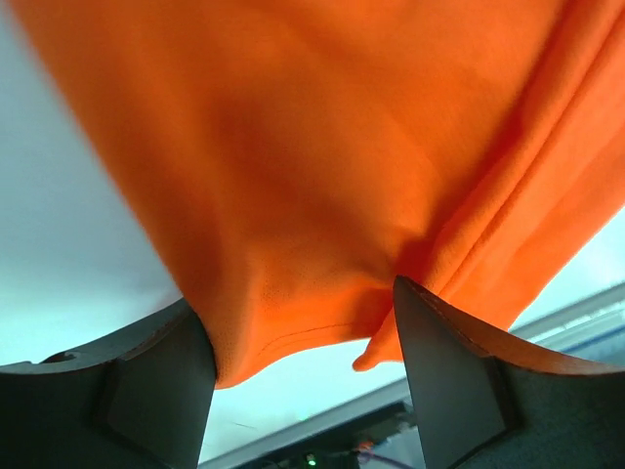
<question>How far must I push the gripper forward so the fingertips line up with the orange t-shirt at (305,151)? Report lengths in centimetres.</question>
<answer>Depth-wise, along the approach, the orange t-shirt lies in front of the fingers by 0.7 cm.</answer>
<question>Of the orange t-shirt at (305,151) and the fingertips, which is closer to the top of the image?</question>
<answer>The orange t-shirt at (305,151) is closer to the top edge than the fingertips.</answer>
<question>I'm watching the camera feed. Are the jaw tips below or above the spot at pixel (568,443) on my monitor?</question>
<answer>In the camera image, the jaw tips are above the spot at pixel (568,443).</answer>
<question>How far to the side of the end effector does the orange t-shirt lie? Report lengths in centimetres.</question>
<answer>The TCP must translate sideways to align with the orange t-shirt, by 0.1 cm to the left.</answer>
